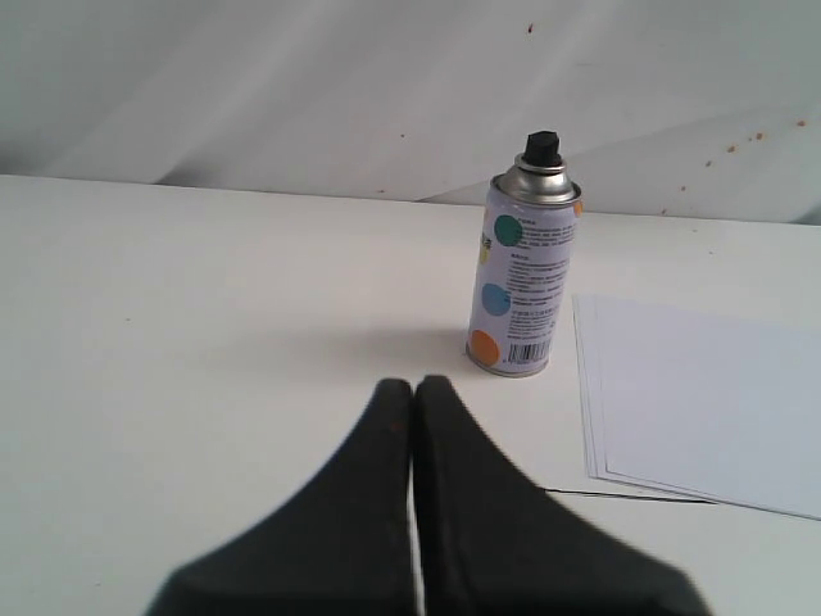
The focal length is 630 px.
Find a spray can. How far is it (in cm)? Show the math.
Pixel: (524, 282)
Edge pixels: (509, 376), (544, 131)
Size in pixels = √((544 − 509)² + (376 − 131)²) = 247 px
Physical size ≈ 16.6 cm
Depth = focal length × physical size / size in pixels = 630 × 16.6 / 247 = 42.3 cm
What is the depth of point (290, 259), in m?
0.566
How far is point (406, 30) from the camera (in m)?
0.599
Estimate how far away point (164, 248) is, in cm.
57.1
